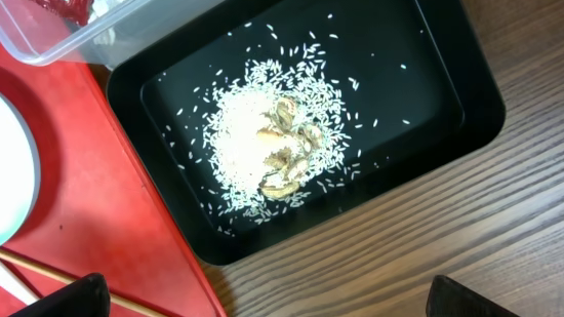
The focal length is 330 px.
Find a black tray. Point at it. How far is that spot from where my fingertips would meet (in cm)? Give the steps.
Where the fingertips would meet: at (267, 290), depth ≈ 9.5 cm
Black tray: at (406, 47), depth ≈ 27.4 cm
Ahead = object depth - fingertip depth = 27.4 - 9.5 = 17.9 cm
Right of the fingertips ≈ 11.5 cm
Down from the fingertips ≈ -13.5 cm
Straight-line distance = √(ahead² + right² + down²) = √(17.9² + 11.5² + (-13.5)²) = 25.2 cm
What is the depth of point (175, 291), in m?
0.335
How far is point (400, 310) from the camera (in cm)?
31.9
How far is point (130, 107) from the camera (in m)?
0.287
